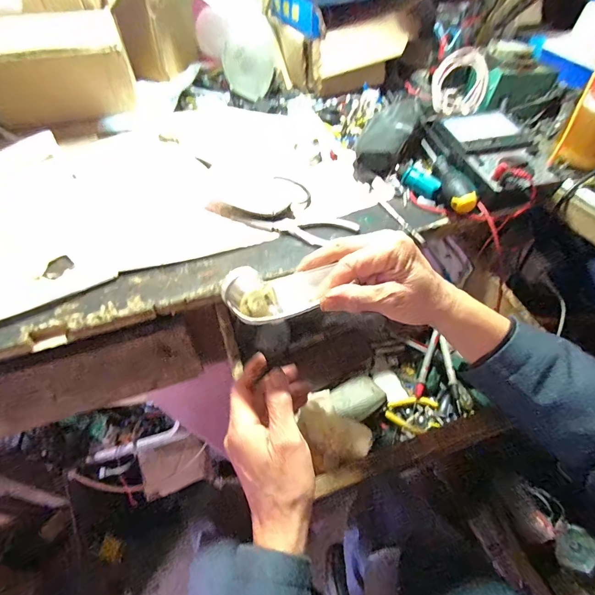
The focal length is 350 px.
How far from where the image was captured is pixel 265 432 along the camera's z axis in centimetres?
30.1

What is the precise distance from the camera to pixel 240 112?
0.579 metres

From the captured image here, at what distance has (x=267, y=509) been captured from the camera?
0.926 ft

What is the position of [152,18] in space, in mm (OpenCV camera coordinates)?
(-229, -442, 554)

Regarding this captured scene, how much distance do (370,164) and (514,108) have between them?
0.302 meters

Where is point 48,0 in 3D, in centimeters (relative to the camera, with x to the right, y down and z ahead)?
(-36.9, -44.1, 51.8)

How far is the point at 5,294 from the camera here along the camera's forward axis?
1.173 feet

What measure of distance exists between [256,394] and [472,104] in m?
0.591

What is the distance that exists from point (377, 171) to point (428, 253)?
17.2 cm

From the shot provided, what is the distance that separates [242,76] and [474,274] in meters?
0.495

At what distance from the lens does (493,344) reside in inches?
12.87

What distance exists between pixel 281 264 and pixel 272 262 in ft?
0.038

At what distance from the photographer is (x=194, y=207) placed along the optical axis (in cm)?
45.7

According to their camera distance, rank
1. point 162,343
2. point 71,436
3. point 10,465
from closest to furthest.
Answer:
point 162,343
point 10,465
point 71,436

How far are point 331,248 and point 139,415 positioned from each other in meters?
0.664

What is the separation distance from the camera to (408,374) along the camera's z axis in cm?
53.3

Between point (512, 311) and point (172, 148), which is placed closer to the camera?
point (512, 311)

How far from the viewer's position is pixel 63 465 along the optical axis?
782 millimetres

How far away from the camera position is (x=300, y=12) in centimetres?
56.1

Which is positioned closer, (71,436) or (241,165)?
(241,165)

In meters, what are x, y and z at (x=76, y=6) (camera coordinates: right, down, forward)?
(-0.341, -0.450, 0.540)

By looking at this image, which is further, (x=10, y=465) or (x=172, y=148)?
(x=10, y=465)

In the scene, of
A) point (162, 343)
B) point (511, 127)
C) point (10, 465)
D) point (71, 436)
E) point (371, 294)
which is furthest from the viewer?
point (71, 436)
